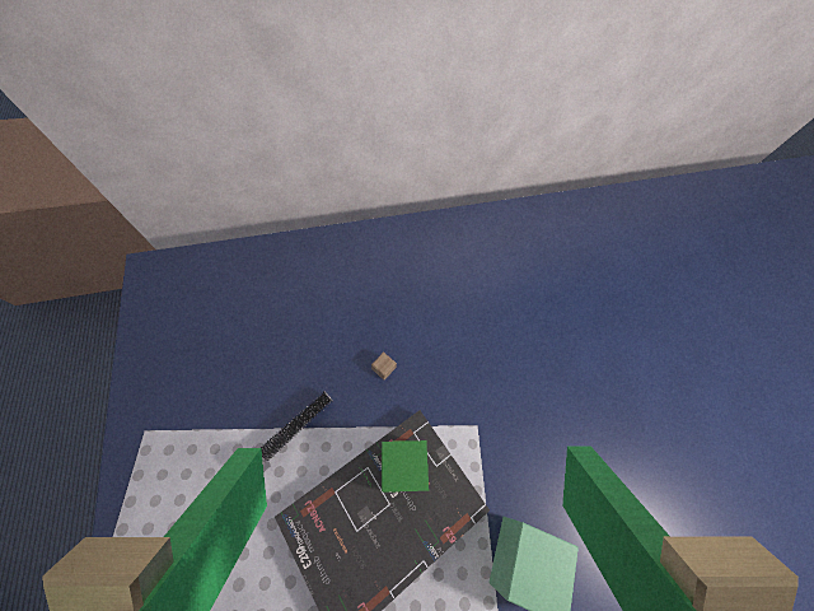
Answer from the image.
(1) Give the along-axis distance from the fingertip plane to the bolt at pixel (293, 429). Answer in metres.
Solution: Something like 0.273 m.
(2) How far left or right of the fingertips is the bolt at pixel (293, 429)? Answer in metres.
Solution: Roughly 0.142 m to the left.
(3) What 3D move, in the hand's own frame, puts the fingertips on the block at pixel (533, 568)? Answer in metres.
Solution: 0.119 m to the right, 0.238 m down and 0.181 m forward to get there.
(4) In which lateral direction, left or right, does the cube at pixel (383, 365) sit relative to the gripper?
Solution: Left for the cube at pixel (383, 365).
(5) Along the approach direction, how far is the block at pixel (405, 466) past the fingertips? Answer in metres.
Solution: Still 0.219 m.
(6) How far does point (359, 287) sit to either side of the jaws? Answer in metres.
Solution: Something like 0.081 m to the left.
